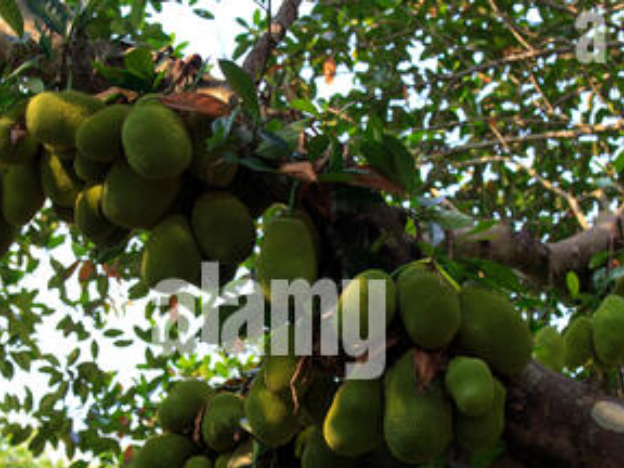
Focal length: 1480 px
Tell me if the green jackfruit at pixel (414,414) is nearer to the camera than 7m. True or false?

True.

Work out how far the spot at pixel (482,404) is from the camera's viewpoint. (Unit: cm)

~451.3cm.

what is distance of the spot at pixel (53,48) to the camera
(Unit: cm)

~548.6cm.

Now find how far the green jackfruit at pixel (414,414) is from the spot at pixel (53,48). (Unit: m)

~2.013m.

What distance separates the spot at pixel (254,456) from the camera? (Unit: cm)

~556.5cm.

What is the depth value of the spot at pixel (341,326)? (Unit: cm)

~467.9cm.

